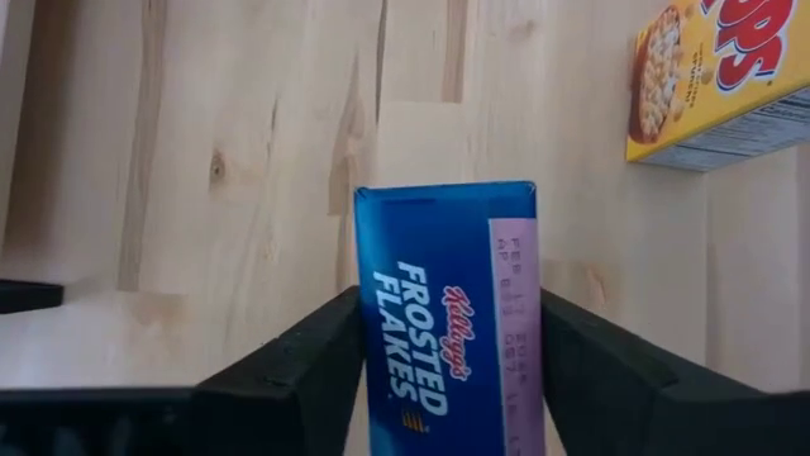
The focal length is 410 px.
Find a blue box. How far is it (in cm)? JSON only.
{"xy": [448, 255], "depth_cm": 8.6}
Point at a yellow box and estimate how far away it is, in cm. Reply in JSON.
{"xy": [722, 65], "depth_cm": 15.0}
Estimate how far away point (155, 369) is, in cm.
20.9
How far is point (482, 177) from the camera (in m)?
0.214
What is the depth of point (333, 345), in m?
0.074
